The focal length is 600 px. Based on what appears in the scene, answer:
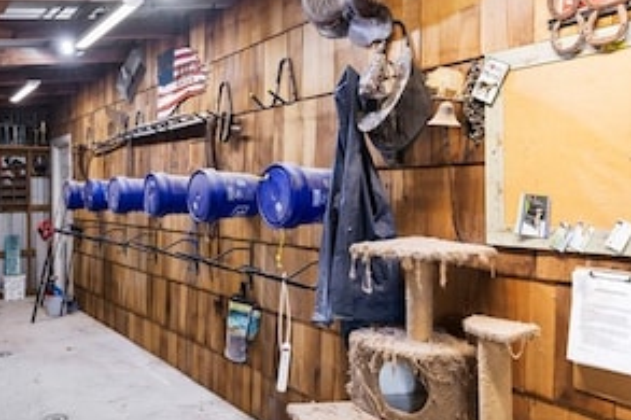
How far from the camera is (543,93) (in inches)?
94.8

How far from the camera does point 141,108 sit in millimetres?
5875

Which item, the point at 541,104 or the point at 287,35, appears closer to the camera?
the point at 541,104

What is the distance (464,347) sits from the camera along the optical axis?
244cm

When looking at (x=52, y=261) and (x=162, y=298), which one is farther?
(x=52, y=261)

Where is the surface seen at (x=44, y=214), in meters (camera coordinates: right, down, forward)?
(-4.29, 0.07, 8.97)

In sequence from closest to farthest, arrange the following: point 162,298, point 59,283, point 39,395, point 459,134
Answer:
point 459,134 → point 39,395 → point 162,298 → point 59,283

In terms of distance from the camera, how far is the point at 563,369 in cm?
241

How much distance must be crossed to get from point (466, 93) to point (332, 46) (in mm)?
1060

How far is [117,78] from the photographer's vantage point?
21.0 feet

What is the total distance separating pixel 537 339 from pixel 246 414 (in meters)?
2.40

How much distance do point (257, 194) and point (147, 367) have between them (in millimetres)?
2614

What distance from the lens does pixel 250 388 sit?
422cm

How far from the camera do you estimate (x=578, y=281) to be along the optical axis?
91.1 inches

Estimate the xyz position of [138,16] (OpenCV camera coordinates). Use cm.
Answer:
(-152, -166, 492)

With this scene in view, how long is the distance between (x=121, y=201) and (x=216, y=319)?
1.38 m

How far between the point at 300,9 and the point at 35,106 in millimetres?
6984

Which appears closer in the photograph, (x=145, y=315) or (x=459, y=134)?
(x=459, y=134)

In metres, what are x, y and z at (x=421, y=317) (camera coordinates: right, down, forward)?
(0.40, 0.42, 2.46)

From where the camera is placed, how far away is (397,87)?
2731 mm

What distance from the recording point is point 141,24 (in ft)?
16.4

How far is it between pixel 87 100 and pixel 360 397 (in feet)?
20.5

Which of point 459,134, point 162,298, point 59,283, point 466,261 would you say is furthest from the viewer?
point 59,283
